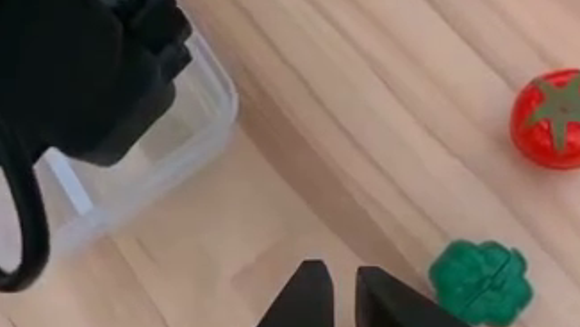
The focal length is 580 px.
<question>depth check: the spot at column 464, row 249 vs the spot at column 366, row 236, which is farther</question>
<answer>the spot at column 366, row 236</answer>
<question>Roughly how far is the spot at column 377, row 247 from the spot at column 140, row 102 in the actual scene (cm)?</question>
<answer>roughly 18.2 cm</answer>
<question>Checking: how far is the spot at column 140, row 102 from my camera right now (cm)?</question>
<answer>roughly 21.5 cm</answer>
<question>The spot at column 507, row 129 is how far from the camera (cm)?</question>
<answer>roughly 35.0 cm</answer>
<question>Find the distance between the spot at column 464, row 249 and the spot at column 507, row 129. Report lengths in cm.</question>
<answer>roughly 9.5 cm</answer>
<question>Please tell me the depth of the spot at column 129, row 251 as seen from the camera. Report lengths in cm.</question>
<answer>roughly 37.0 cm</answer>
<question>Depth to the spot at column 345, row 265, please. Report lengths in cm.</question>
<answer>roughly 34.3 cm</answer>
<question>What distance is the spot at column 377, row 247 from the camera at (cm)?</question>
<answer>roughly 34.3 cm</answer>
